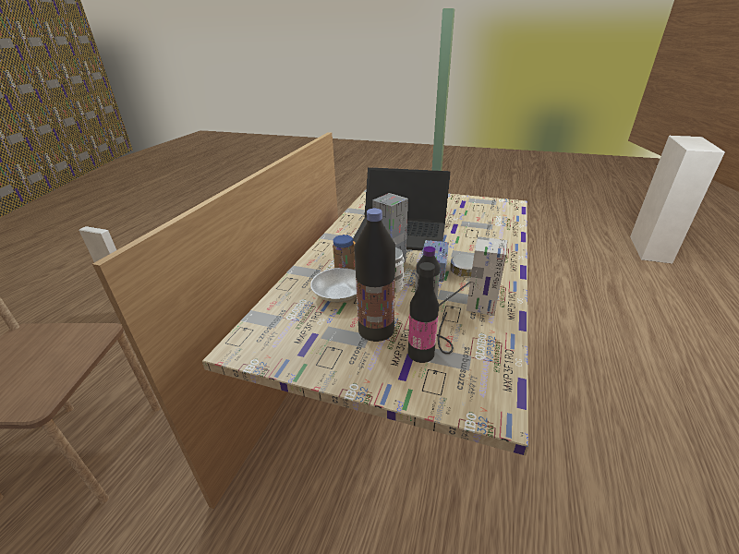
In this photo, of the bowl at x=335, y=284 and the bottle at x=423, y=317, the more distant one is the bowl.
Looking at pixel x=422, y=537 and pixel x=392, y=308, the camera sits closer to pixel x=392, y=308.
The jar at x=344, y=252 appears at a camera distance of 110.4 cm.
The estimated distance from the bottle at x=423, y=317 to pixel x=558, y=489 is 102.2 cm.
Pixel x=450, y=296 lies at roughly 104.9 cm from the camera.
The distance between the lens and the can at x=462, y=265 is 112.5 cm.
